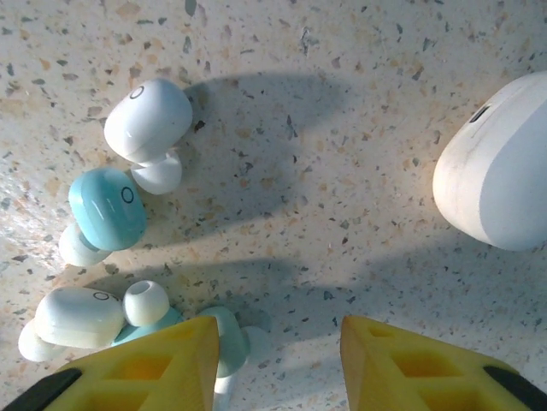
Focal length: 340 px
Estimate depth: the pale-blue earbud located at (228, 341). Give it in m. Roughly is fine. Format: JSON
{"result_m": 0.10}
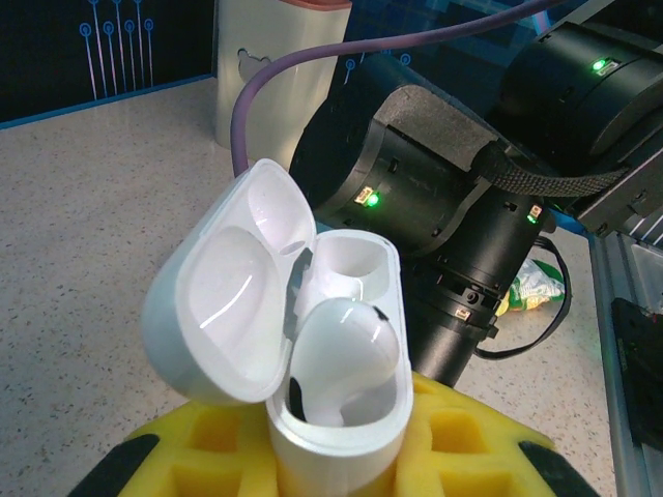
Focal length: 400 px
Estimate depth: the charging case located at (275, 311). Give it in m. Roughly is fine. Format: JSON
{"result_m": 0.07}
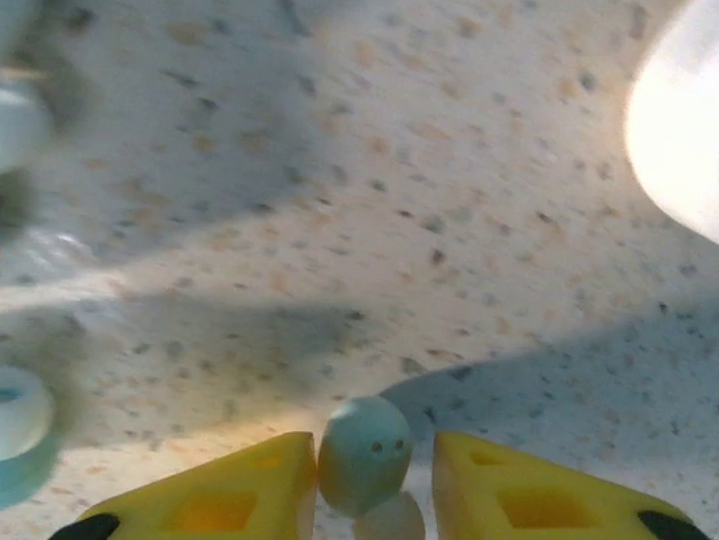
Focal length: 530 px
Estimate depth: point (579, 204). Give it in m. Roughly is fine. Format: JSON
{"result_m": 0.09}
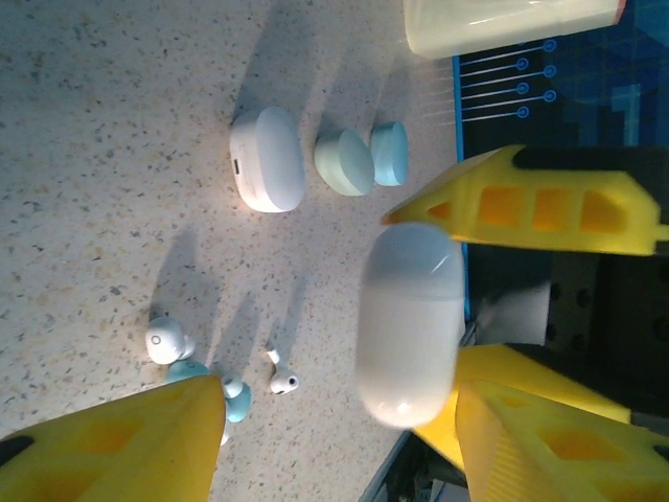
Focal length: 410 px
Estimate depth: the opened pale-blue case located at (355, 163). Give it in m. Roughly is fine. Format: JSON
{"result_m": 0.31}
